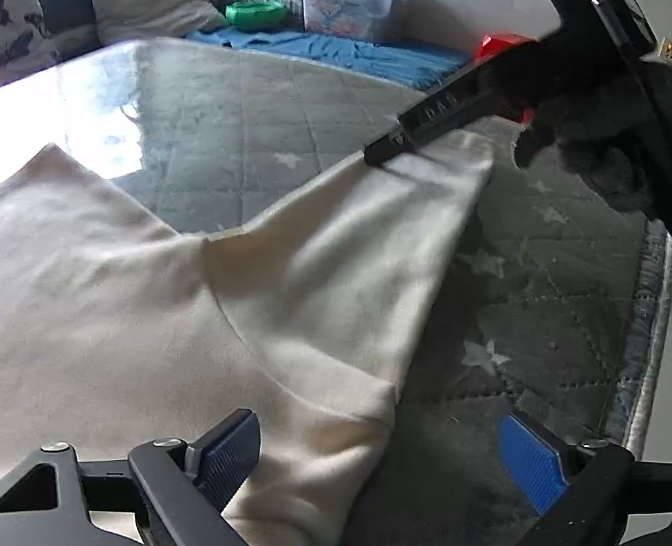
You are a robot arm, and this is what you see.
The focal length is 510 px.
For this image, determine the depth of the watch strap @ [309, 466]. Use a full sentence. I can't answer that: there isn't a watch strap in the photo.
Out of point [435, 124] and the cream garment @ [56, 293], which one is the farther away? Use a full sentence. Comparing how far point [435, 124] and the cream garment @ [56, 293] are from the camera, the farther is point [435, 124].
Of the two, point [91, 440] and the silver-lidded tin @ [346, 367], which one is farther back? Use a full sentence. I can't find the silver-lidded tin in this picture.
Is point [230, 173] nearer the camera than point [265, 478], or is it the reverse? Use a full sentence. In the depth comparison of point [230, 173] and point [265, 478], the closer one is point [265, 478].
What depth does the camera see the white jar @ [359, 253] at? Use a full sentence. The camera can't see the white jar from here.
